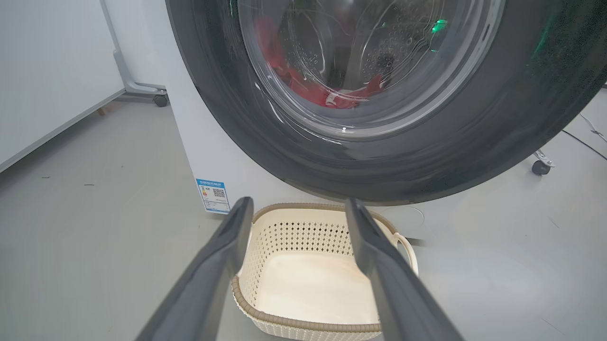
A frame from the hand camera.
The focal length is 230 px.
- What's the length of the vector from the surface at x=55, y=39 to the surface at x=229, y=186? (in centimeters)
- 76.5 centimeters
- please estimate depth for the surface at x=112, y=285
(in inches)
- 15.8 inches
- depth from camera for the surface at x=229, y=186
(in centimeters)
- 51.2 centimeters
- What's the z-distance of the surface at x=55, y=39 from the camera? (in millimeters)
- 654 millimeters
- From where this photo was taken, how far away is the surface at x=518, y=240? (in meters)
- 0.613 meters
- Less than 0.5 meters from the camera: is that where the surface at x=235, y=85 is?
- Yes
